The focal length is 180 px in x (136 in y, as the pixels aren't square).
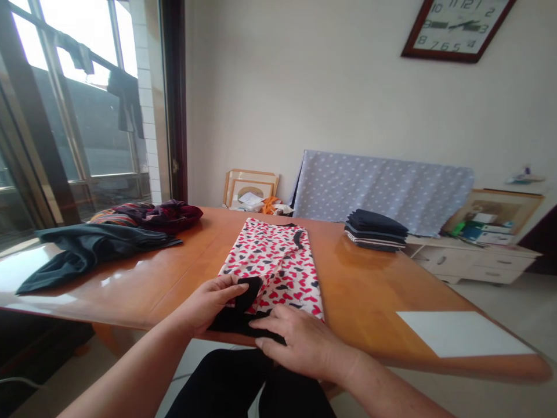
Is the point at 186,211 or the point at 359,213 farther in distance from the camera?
the point at 359,213

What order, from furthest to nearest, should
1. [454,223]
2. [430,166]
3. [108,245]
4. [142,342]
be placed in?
[454,223]
[430,166]
[108,245]
[142,342]

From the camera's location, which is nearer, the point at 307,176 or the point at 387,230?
the point at 387,230

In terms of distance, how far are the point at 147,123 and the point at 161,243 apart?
4.495ft

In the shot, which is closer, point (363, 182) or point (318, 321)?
point (318, 321)

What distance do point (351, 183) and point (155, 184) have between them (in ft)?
5.452

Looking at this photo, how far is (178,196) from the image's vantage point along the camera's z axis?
1.581 meters

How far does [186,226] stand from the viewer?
0.744 meters

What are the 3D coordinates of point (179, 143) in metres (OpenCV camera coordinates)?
(-0.749, -0.656, 1.367)

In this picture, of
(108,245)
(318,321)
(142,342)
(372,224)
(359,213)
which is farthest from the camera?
(359,213)

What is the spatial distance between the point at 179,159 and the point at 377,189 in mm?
1629

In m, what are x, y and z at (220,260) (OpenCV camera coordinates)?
(-0.173, 0.203, 0.525)

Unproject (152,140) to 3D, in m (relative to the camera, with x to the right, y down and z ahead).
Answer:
(-0.968, -0.689, 1.367)

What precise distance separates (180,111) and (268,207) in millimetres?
1104

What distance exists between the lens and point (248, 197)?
170.1 centimetres

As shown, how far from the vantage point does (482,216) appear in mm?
1913

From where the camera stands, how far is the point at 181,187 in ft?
5.117

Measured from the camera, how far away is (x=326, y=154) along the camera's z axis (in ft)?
4.775

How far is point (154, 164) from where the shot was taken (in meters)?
1.428

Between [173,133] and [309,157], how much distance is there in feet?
3.294

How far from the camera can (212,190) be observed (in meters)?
1.783

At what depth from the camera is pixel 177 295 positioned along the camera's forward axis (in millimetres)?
377

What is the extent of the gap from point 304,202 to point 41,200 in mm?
1467
